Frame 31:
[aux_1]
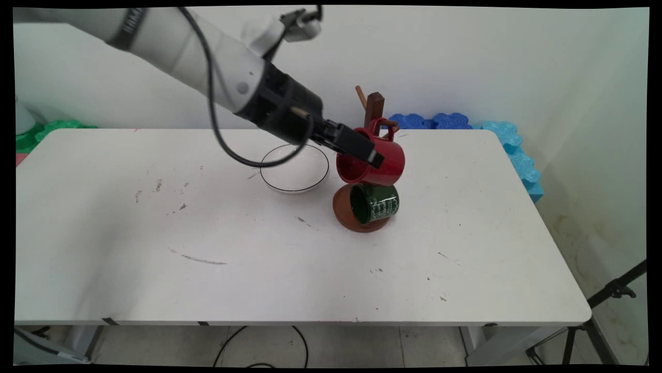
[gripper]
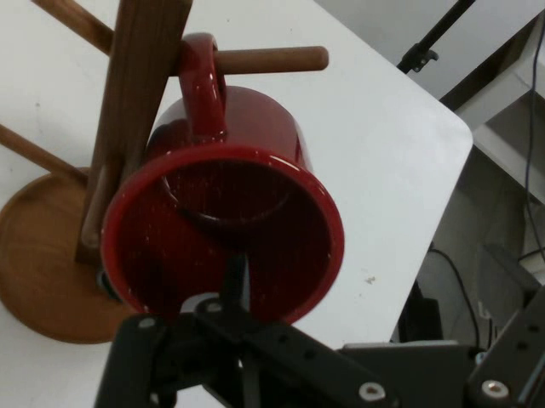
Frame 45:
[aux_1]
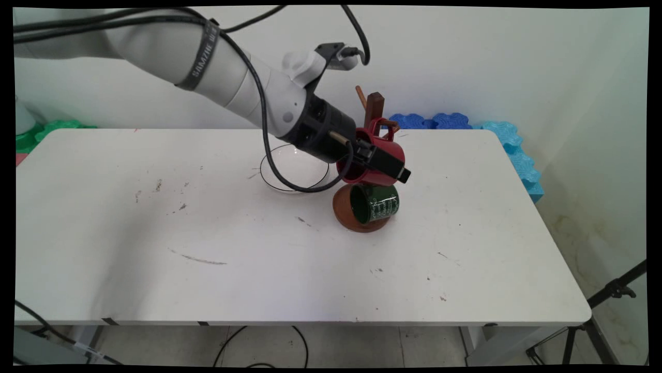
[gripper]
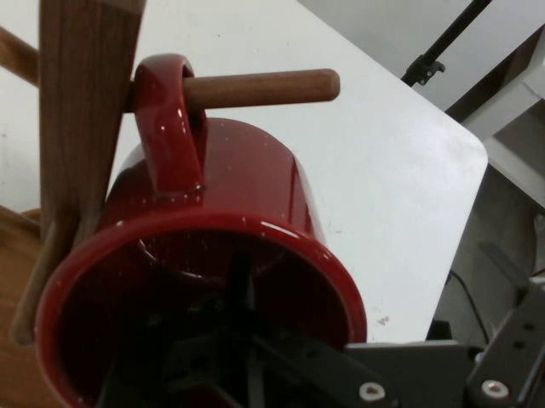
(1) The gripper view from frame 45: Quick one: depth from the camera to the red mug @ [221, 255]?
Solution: 24.4 centimetres
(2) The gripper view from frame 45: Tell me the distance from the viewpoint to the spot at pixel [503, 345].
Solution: 10.8 centimetres
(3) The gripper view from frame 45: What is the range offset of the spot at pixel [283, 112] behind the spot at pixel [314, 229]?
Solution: 38.1 centimetres
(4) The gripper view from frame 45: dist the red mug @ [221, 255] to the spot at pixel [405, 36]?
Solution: 96.7 centimetres
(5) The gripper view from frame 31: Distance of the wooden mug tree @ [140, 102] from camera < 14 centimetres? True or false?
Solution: false
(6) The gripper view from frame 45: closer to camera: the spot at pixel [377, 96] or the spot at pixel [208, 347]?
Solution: the spot at pixel [208, 347]
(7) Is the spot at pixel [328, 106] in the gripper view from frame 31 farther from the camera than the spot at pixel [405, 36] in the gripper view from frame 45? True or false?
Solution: false
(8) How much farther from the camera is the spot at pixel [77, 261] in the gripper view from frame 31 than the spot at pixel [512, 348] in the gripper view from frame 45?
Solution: 30.4 centimetres
